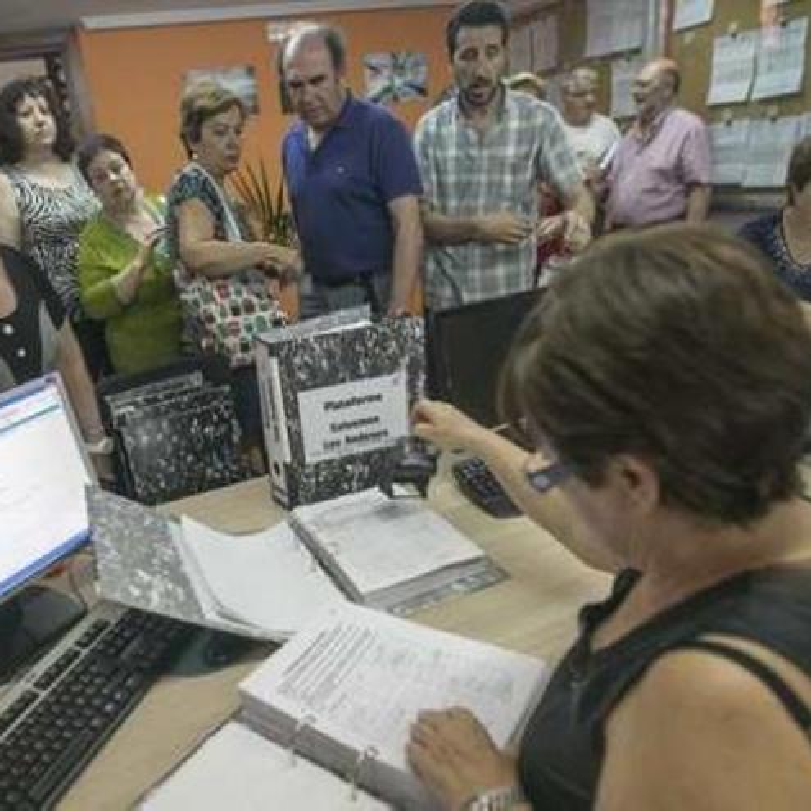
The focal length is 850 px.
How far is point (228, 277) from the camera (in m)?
1.833
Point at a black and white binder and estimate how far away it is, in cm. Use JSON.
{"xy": [336, 402], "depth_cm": 126.0}
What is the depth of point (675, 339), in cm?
64.1
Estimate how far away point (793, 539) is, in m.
0.702
